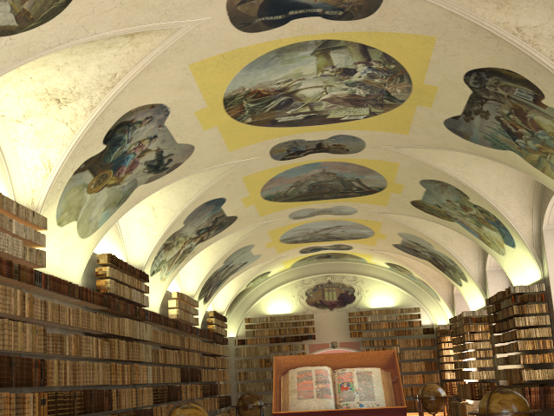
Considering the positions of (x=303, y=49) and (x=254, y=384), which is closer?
(x=303, y=49)

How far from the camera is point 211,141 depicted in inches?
685

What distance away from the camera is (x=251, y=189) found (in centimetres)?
2253

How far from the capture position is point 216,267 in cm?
2934

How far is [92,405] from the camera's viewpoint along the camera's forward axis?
15.4 meters

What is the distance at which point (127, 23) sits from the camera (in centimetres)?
1132

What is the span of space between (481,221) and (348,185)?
401 centimetres

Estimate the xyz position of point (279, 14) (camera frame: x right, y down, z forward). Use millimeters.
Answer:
(33, -3108, 12494)

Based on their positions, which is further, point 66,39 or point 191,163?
point 191,163

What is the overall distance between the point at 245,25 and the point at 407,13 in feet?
8.45

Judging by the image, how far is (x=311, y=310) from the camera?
1513 inches

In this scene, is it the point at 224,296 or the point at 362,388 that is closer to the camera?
the point at 362,388

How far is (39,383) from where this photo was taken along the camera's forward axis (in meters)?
12.6

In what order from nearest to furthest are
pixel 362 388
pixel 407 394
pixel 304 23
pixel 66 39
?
pixel 362 388
pixel 66 39
pixel 304 23
pixel 407 394

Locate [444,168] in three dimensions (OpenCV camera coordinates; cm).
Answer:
(426, -99, 2016)

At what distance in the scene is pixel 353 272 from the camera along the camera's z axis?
38.7 m

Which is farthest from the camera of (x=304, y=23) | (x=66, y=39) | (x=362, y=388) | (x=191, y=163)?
(x=191, y=163)

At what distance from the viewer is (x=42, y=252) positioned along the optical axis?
13.3m

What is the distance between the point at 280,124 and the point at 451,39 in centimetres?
544

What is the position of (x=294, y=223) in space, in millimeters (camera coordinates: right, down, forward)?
(632, 585, 28799)

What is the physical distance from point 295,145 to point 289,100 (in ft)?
10.6

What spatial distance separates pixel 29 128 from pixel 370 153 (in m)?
9.75

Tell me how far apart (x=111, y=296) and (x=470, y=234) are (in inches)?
479
